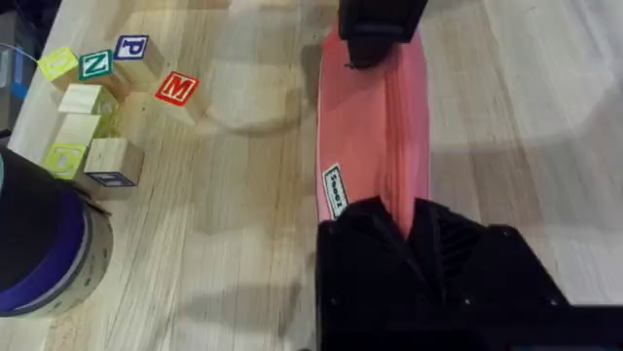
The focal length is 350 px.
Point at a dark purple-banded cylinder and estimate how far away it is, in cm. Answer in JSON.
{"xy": [38, 253], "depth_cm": 22.0}
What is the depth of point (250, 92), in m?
0.33
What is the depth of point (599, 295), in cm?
24.1
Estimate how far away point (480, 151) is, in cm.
29.0
